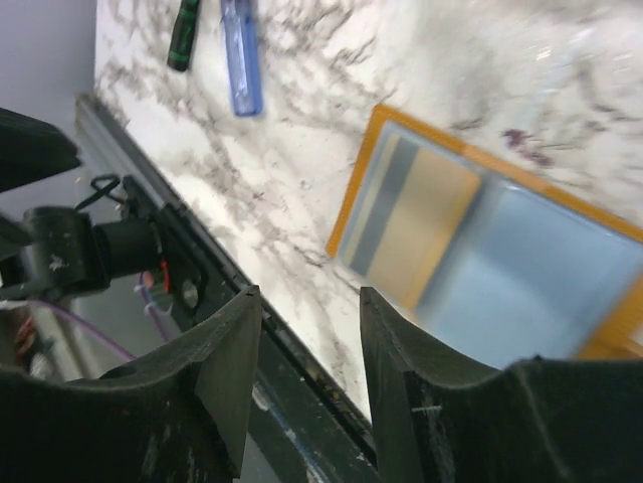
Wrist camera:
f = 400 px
How far should I advance the hand so its fingertips are level with the dark green stick at pixel x=183, y=35?
(1) 27 cm (2) 96 cm (3) 51 cm
1
Is the dark green stick at pixel x=183, y=35 to the gripper's left or to its right?
(1) left (2) right
1
